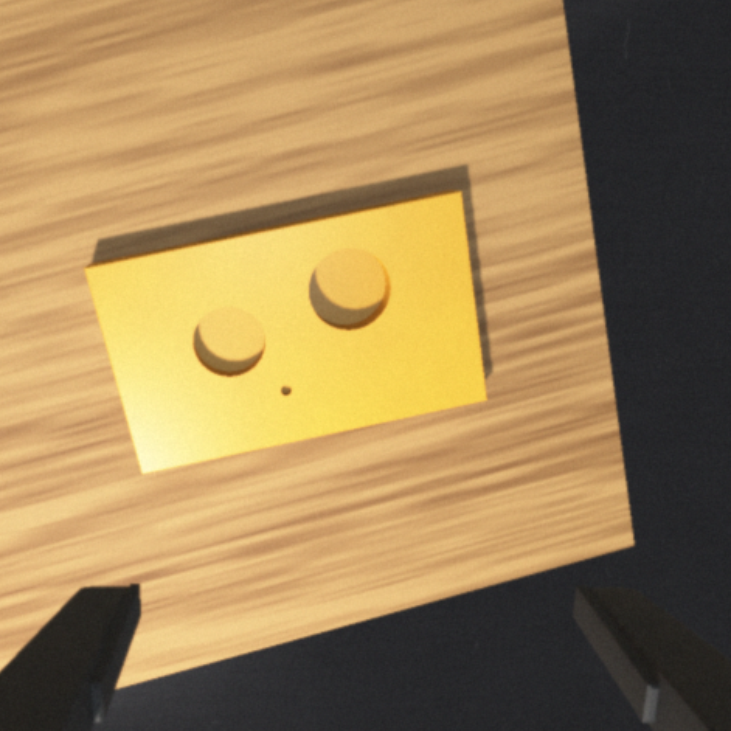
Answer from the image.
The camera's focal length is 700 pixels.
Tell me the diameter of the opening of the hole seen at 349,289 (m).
0.033m.

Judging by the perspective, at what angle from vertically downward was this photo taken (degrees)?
19 deg.

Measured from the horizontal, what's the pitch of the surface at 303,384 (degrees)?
0 deg.

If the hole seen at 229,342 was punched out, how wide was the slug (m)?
0.029m.

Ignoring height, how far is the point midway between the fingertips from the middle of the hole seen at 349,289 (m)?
0.030m.

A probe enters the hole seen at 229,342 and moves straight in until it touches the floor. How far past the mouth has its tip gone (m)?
0.008m.

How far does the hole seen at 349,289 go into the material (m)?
0.011m.

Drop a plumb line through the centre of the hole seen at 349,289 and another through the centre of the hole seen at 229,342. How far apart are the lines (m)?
0.052m.

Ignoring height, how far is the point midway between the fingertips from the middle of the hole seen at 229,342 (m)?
0.022m.

